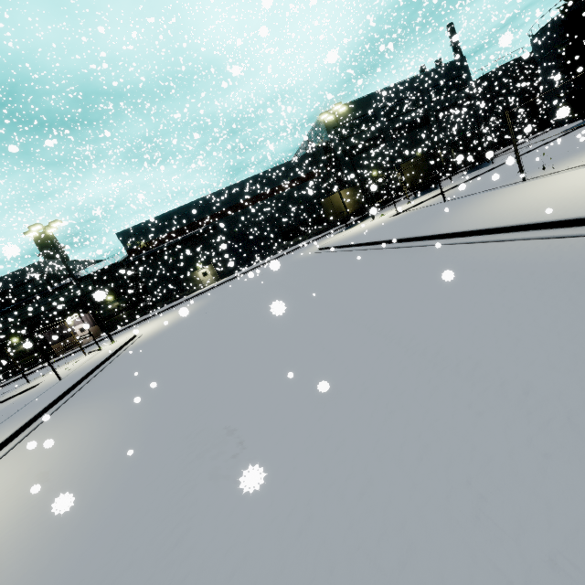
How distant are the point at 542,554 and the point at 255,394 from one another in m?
4.20

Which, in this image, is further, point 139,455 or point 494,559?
point 139,455

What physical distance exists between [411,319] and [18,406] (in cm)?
1795

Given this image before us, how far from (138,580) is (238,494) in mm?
1117

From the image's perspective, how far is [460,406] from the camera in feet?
10.3

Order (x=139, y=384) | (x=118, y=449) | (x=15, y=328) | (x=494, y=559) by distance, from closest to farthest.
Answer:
(x=494, y=559) → (x=118, y=449) → (x=139, y=384) → (x=15, y=328)

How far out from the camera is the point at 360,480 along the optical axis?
9.20 ft

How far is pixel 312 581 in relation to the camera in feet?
7.21

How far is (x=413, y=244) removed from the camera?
36.1 ft

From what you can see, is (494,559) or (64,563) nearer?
(494,559)

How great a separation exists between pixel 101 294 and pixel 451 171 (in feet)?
177

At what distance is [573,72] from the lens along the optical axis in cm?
2578

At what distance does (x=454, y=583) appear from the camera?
6.08 feet

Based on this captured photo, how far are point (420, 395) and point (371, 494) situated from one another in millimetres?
1356

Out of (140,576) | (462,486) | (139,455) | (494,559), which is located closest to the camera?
(494,559)

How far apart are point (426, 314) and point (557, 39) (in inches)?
2049

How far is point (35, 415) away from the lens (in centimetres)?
1045

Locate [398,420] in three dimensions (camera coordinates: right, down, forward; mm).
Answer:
(1201, 1448, 3299)

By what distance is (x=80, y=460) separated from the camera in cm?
595

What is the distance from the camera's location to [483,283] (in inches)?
221

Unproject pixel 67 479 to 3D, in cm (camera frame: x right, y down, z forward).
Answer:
(-418, 347, 543)

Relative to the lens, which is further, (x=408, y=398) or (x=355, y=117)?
(x=355, y=117)

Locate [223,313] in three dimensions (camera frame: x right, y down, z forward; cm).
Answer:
(-363, 108, 1539)
